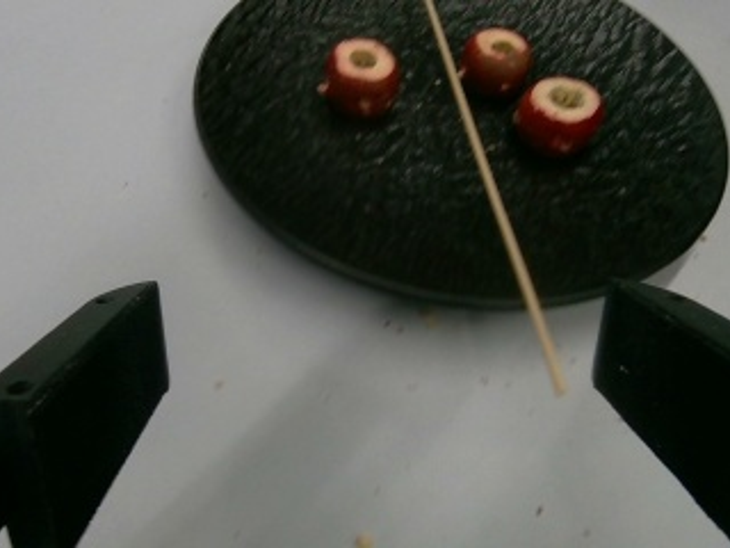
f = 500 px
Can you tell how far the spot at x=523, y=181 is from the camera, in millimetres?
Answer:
Its depth is about 194mm.
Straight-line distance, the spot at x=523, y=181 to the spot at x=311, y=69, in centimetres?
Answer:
Looks like 10.2cm.
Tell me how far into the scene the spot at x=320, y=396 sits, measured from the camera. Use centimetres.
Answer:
Around 15.3cm.
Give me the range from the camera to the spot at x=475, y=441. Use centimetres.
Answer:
It's about 15.0cm away.
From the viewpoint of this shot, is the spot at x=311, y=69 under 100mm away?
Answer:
No
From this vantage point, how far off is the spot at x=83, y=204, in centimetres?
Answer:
The spot at x=83, y=204 sits about 18.2cm away.
